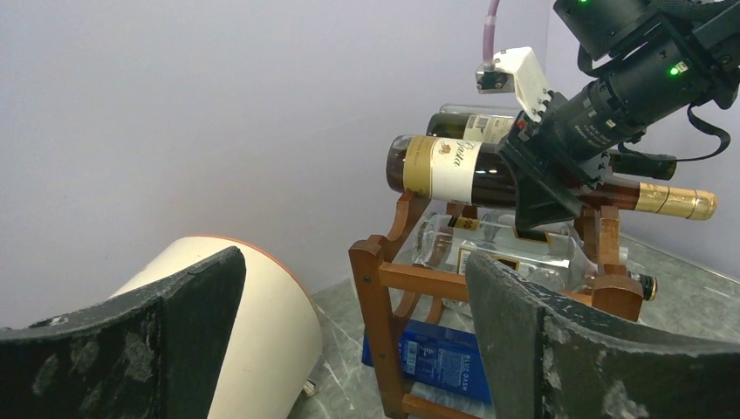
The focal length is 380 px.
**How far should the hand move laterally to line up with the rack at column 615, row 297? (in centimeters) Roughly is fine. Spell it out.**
right by eighteen centimetres

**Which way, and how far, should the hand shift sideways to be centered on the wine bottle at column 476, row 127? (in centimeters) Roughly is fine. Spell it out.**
right by fourteen centimetres

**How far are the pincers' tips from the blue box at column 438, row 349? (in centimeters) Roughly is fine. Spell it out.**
thirty-five centimetres

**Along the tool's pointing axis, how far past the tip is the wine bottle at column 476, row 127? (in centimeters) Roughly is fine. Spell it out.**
thirty-two centimetres

